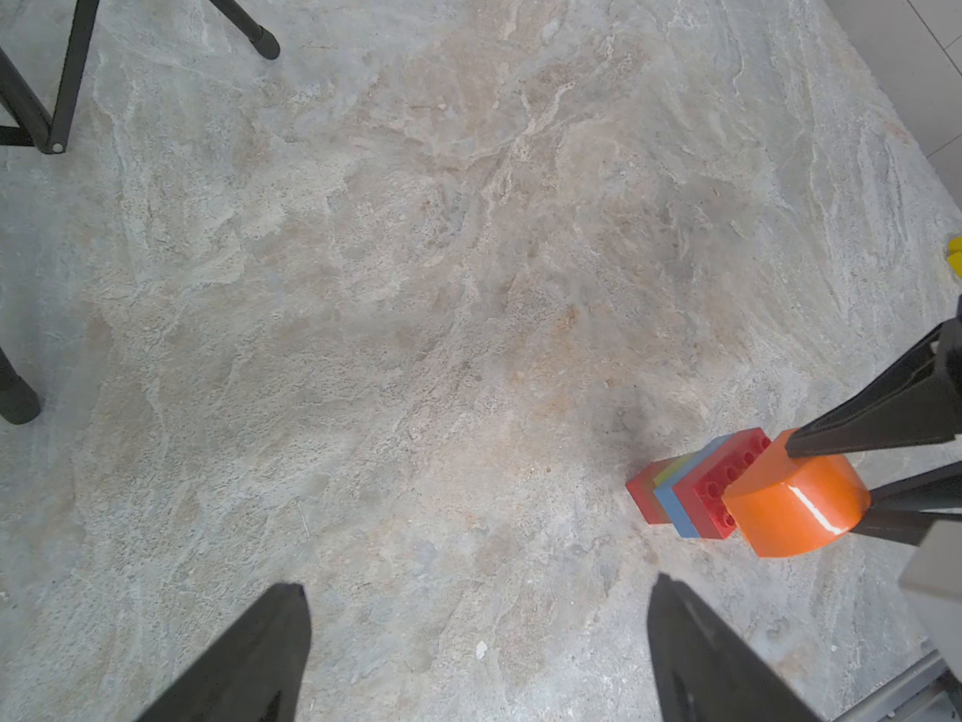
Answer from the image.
The orange half-round lego near x=795, y=502 lies to the gripper's right.
The forward distance from the fingertips along the approach axis to the orange half-round lego near x=795, y=502 is 108 millimetres.
